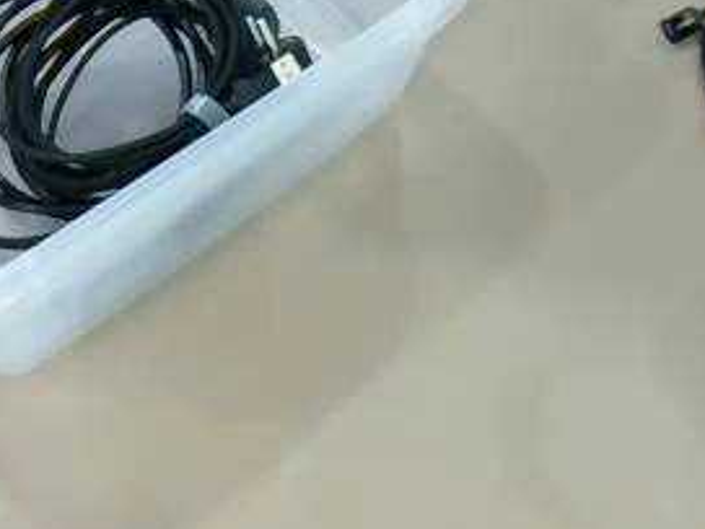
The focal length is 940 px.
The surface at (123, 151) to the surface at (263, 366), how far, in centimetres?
Close to 12.5 centimetres.

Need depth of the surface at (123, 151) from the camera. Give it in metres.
Depth: 0.421 metres.

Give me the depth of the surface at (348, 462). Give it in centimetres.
I'd say 44.0 centimetres.

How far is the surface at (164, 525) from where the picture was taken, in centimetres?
It's about 41.4 centimetres away.

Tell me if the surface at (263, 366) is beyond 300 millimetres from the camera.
yes

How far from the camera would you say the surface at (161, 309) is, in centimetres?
46.8 centimetres or so.

